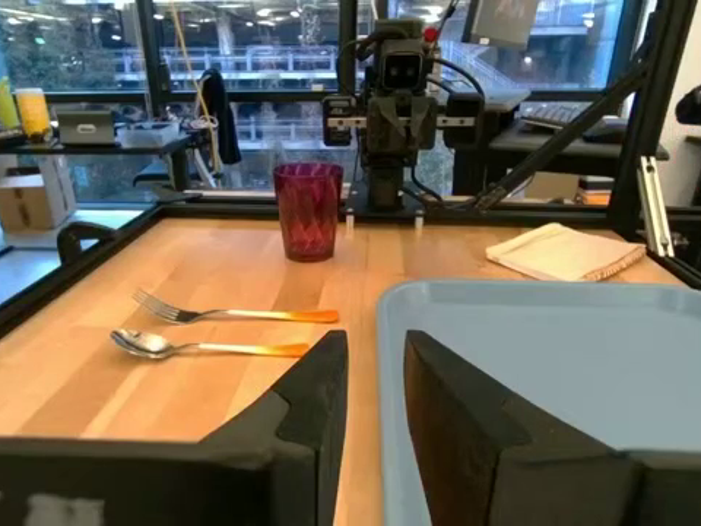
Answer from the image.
Advance the TCP 10 cm along its approach direction: would it remain short of the fork at 181,316? Reply YES or NO.
YES
Estimate the left/right move needed to align the gripper with the polished metal spoon at 148,345.
Left by 17.3 cm
How far off is the polished metal spoon at 148,345 from whoever took this picture?
~41.8 cm
